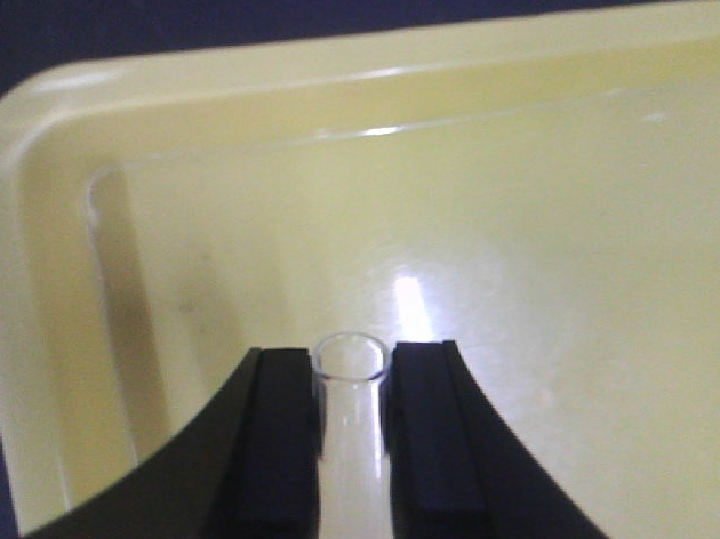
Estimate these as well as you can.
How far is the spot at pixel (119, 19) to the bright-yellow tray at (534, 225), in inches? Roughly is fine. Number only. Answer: 7
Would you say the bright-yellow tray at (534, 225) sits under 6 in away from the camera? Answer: no
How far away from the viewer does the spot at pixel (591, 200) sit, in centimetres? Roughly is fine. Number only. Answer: 23
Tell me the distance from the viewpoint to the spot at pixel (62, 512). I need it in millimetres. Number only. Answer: 153
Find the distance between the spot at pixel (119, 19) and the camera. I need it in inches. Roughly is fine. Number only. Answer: 8
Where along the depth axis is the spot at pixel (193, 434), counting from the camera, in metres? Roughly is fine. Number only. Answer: 0.08
